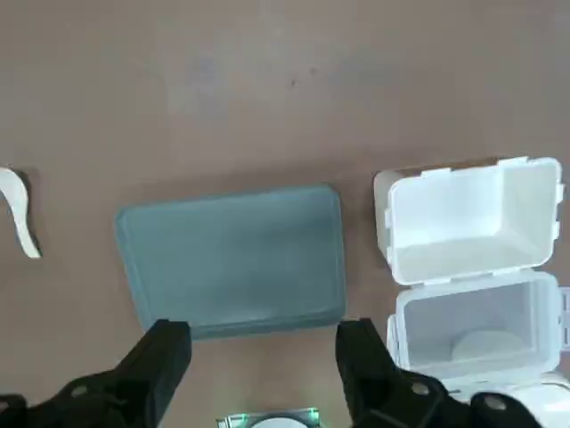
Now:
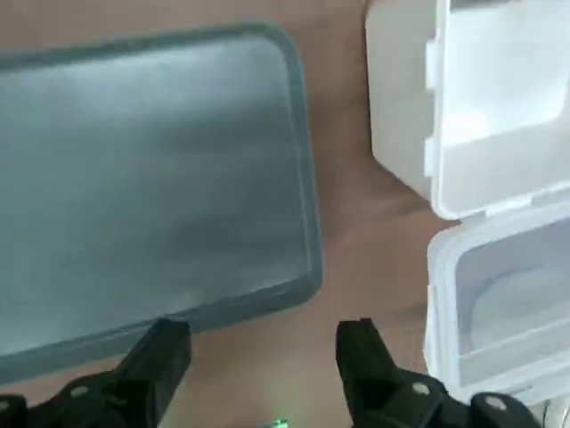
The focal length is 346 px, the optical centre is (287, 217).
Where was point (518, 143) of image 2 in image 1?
[465, 247]
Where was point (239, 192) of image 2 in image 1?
[303, 257]
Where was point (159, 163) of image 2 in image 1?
[266, 240]
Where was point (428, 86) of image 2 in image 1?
[386, 226]
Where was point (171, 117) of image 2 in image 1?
[275, 220]
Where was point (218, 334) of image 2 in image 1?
[281, 337]
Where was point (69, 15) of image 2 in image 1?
[241, 177]
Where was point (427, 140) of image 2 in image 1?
[387, 248]
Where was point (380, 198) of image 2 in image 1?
[383, 269]
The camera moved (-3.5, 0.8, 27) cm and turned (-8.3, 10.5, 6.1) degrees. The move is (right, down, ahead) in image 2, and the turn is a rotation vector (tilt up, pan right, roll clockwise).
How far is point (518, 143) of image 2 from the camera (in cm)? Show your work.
Match in image 1: (465, 247)
Lens distortion: small
Without the rotation = (465, 247) rotated by (8.3, -10.5, -6.1) degrees = (391, 182)
Parallax in x = 391 - 518 = -127 px
Pixels from centre = 391 - 287 = 104 px
Depth = (focal length * move right - pixels from centre * move ahead) / parallax = (346 * (-3.5) - 104 * 27) / (-127) = (-1211 - 2808) / (-127) = -4019 / (-127) = 31.6 cm
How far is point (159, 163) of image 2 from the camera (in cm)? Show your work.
Match in image 1: (266, 240)
Lens distortion: small
Without the rotation = (266, 240) rotated by (8.3, -10.5, -6.1) degrees = (201, 195)
Parallax in x = 201 - 159 = 42 px
Pixels from centre = 201 - 287 = -86 px
Depth = (focal length * move right - pixels from centre * move ahead) / parallax = (346 * (-3.5) - (-86) * 27) / 42 = (-1211 - (-2322)) / 42 = 1111 / 42 = 26.5 cm
